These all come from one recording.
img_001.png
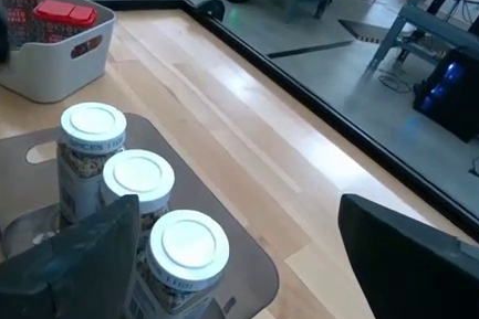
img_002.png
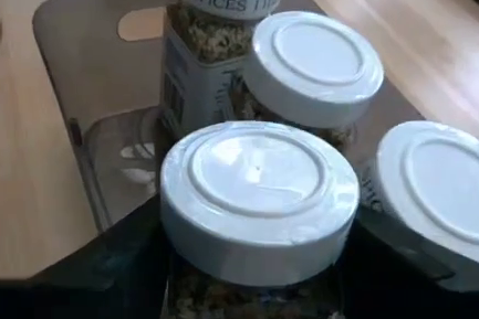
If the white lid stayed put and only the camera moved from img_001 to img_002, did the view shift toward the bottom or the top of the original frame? the bottom
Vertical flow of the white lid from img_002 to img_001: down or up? down
